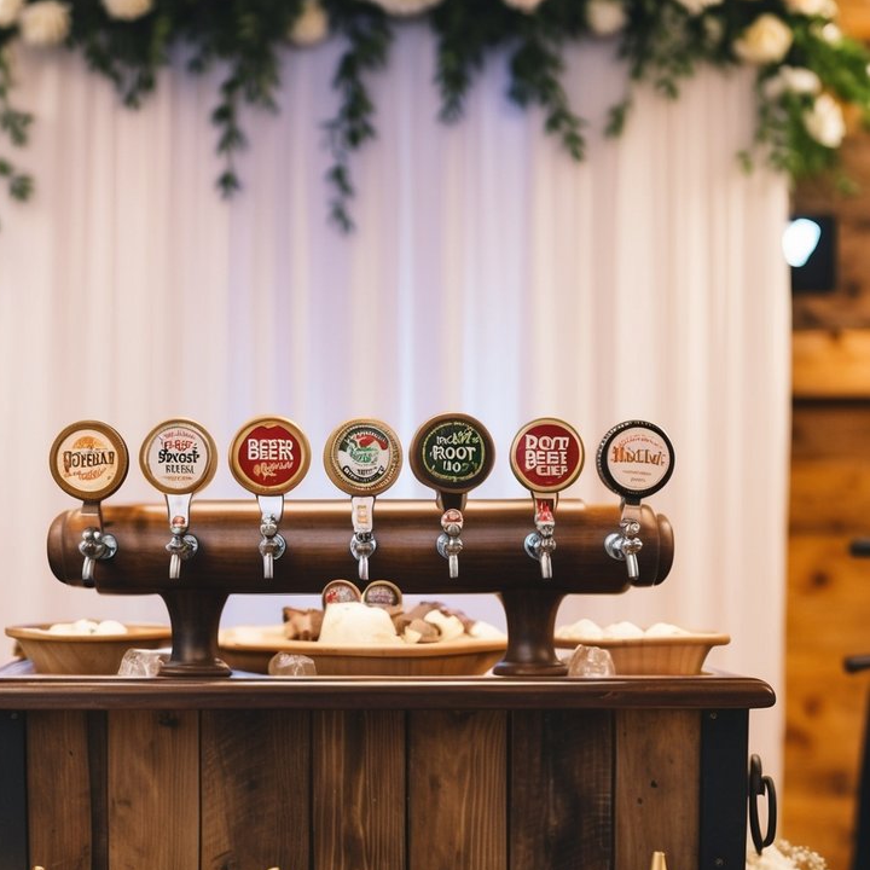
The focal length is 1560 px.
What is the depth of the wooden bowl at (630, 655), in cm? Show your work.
Endpoints: (554, 644), (728, 644)
Physical span ≈ 23.4 cm
Apparent span = 728 − 554 = 174 px
Depth = focal length × physical span / apparent span = 1560 × 23.4 / 174 = 209.8 cm
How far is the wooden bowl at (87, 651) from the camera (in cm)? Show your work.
Endpoints: (6, 637), (171, 637)
Physical span ≈ 22.9 cm
Apparent span = 171 − 6 = 165 px
Depth = focal length × physical span / apparent span = 1560 × 22.9 / 165 = 216.5 cm
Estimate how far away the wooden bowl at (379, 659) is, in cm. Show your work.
Endpoints: (219, 652), (498, 659)
Physical span ≈ 36.1 cm
Apparent span = √((498 − 219)² + (659 − 652)²) = 279 px
Depth = focal length × physical span / apparent span = 1560 × 36.1 / 279 = 201.8 cm
